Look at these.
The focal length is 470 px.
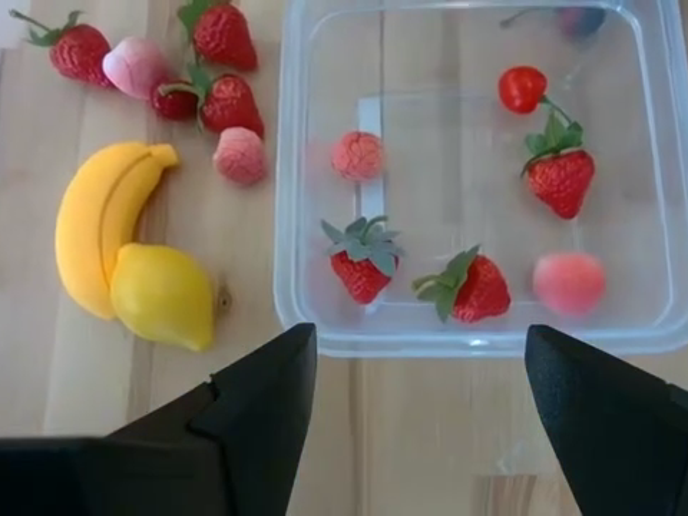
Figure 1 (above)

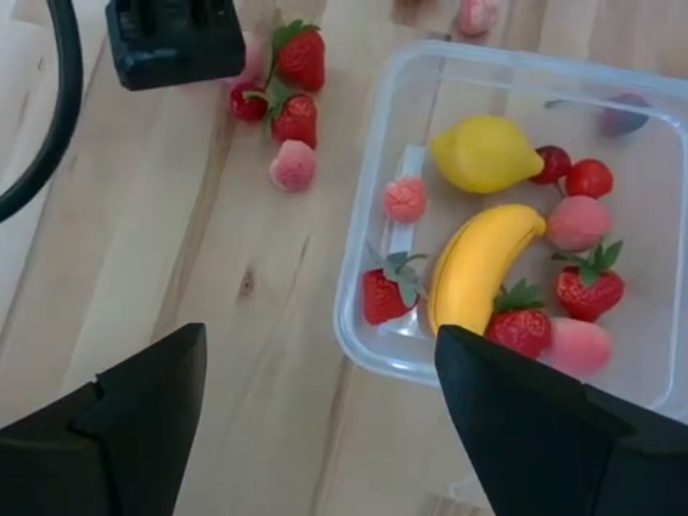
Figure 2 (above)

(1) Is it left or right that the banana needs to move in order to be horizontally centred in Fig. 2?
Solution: left
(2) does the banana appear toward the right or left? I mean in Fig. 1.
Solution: left
